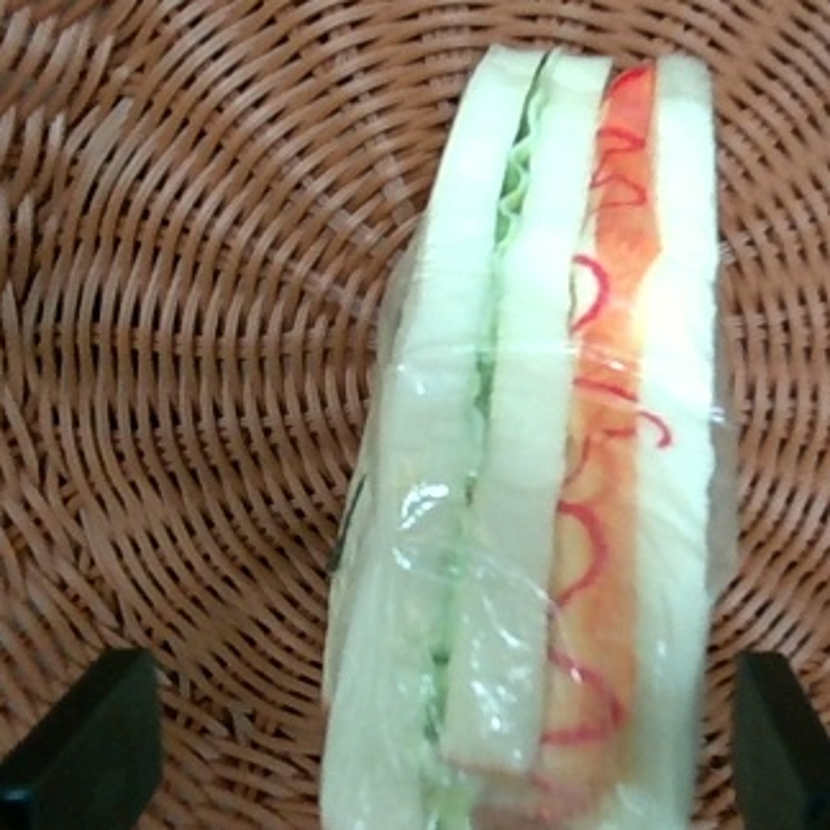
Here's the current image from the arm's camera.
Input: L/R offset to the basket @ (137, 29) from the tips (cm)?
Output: About 7.3 centimeters to the left.
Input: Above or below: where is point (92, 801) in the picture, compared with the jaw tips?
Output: Point (92, 801) appears below the jaw tips in the picture.
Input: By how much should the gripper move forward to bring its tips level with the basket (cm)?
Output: Approx. 7.3 centimeters.
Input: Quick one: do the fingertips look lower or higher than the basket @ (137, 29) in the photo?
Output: The fingertips are lower in the photo.
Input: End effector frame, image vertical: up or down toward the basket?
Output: Shift up, then it points at the basket.
